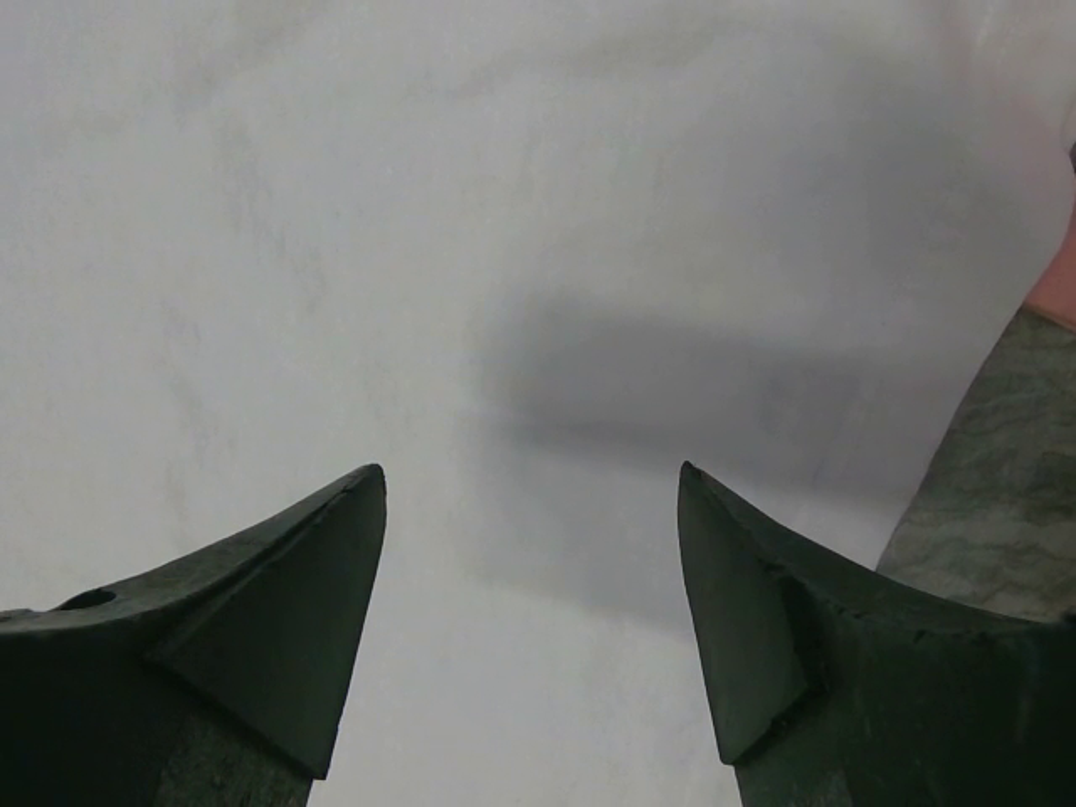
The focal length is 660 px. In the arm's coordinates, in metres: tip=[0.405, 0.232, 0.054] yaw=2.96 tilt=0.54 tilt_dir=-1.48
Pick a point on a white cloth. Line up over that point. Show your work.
White cloth: pixel (305, 227)
Spot straight below the gripper: (555, 421)
Gap right in the picture ≈ -0.066 m
Gap up in the picture ≈ 0.052 m
Picture right, in the arm's axes = (cos(yaw), sin(yaw)) = (cos(2.96), sin(2.96)) = (-0.984, 0.181)
Picture up, in the arm's axes = (-sin(yaw), cos(yaw)) = (-0.181, -0.984)
Move = gap right · picture right + gap up · picture up = -0.066 · (-0.984, 0.181) + 0.052 · (-0.181, -0.984) = (0.056, -0.063) m
New position = tip + move = (0.405, 0.232) + (0.056, -0.063) = (0.461, 0.169) m
Distance to move = √(0.056² + (-0.063)²) = 0.084 m
Lined up before the move (within 0.02 m)? 0.084 ≥ 0.02, so no
